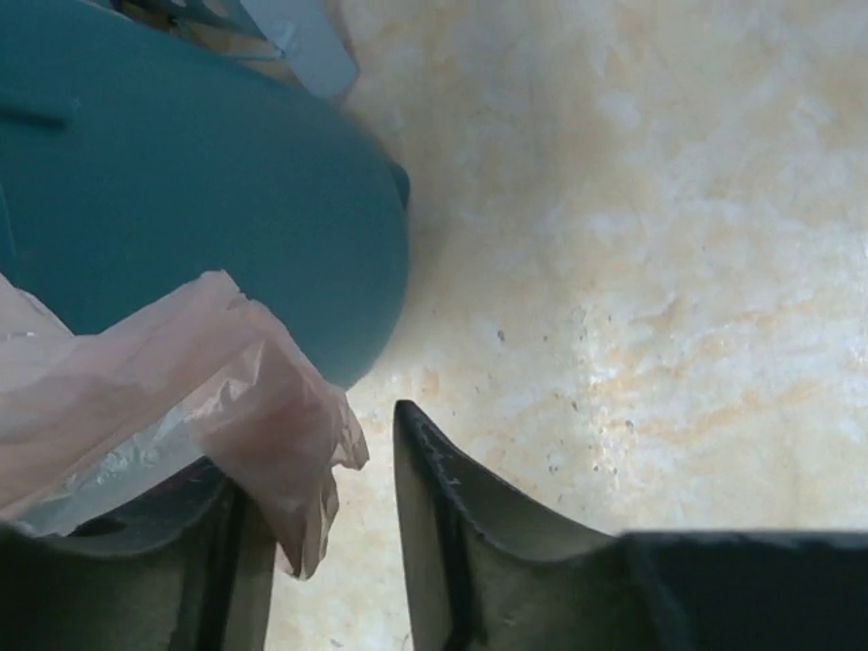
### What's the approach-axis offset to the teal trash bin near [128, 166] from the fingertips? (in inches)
2.3

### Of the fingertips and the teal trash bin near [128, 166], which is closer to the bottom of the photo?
the fingertips

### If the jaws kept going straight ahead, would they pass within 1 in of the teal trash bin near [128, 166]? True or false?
false

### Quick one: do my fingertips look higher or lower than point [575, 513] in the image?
higher

